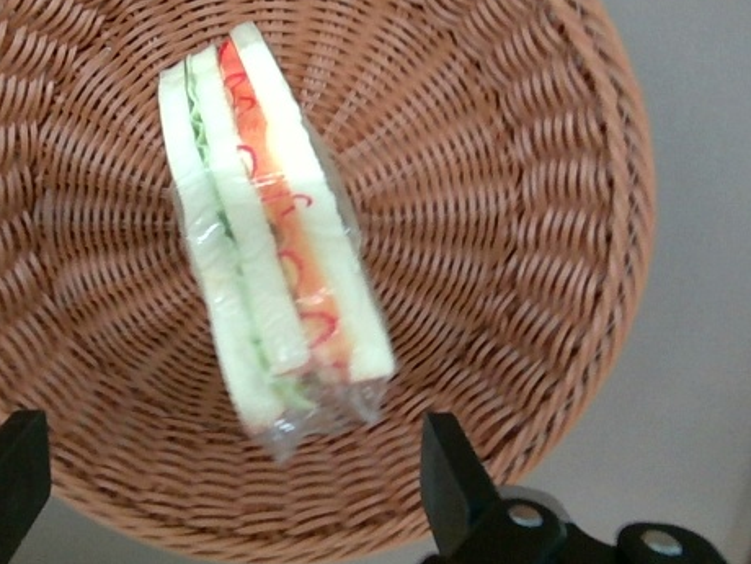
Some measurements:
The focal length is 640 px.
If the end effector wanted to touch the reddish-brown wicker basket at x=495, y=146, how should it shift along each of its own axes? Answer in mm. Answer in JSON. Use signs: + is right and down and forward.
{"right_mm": 105, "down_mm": -64, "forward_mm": 127}
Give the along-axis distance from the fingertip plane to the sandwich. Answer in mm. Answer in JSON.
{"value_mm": 32}
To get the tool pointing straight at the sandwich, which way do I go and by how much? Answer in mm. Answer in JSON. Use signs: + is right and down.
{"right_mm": 7, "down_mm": -35}
